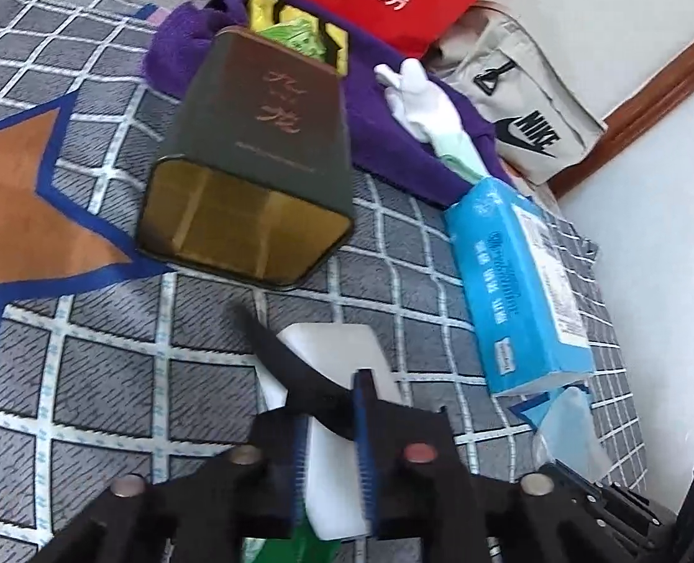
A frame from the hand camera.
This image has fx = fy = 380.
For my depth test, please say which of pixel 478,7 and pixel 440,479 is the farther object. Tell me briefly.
Of pixel 478,7 and pixel 440,479, the more remote from the camera is pixel 478,7.

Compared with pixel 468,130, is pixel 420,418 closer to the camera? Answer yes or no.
yes

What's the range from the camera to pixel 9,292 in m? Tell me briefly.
Pixel 9,292 sits 0.102 m from the camera.

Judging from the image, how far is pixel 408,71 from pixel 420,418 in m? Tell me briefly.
Pixel 420,418 lies at a distance from pixel 408,71 of about 0.322 m.

